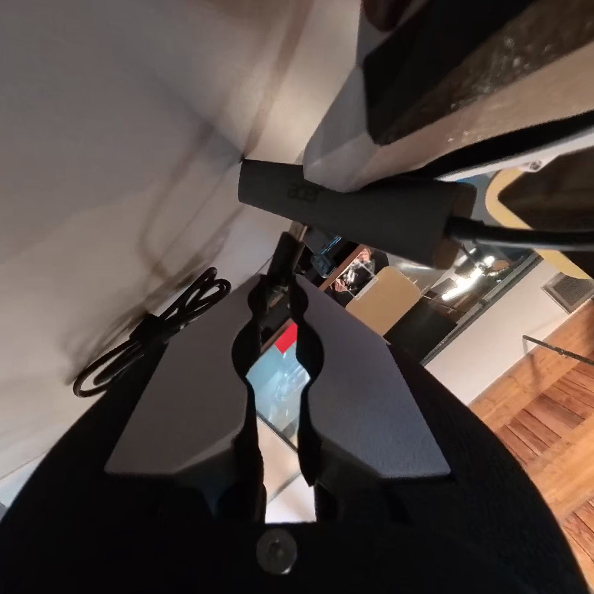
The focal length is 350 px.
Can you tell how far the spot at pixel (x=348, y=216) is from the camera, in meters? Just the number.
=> 0.110
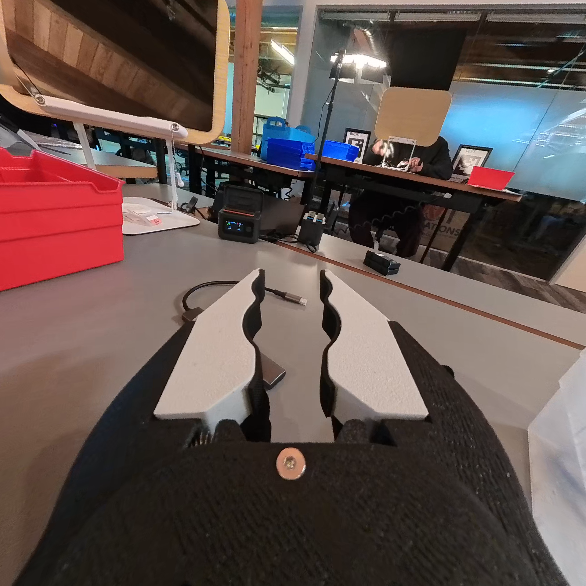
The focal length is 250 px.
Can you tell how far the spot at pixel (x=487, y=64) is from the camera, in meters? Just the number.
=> 2.628
